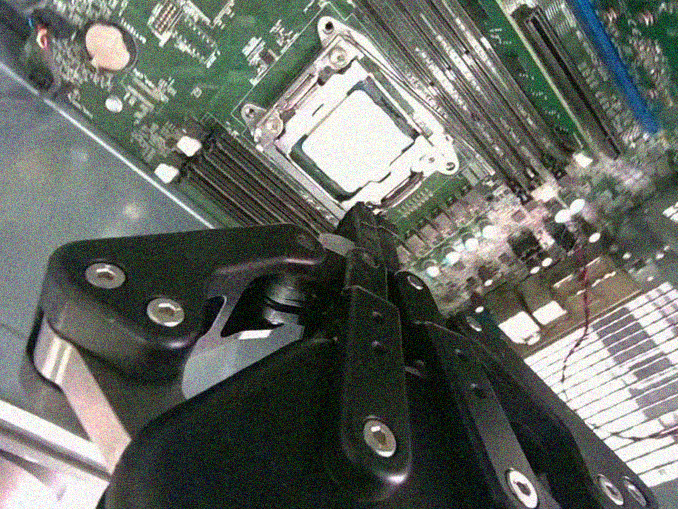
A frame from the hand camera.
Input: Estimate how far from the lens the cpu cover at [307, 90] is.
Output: 20.2 cm.
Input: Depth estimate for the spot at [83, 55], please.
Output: 20.0 cm.
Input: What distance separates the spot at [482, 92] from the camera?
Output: 20.5 cm.
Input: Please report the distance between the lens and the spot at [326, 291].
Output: 11.3 cm.
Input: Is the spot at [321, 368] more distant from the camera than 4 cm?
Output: Yes.
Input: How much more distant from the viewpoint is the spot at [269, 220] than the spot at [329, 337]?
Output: 15.6 cm.
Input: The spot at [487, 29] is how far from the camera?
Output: 18.1 cm.
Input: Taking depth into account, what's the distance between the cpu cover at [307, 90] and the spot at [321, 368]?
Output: 15.8 cm.
